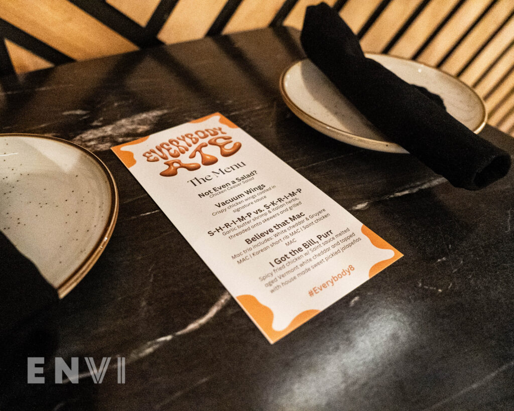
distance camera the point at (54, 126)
34.4 centimeters.
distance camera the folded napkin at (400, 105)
30.8 centimeters.
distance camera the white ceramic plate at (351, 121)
35.7 centimeters.
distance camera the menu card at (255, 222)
27.8 centimeters.
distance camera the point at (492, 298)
25.5 centimeters.
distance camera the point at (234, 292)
23.9 centimeters.
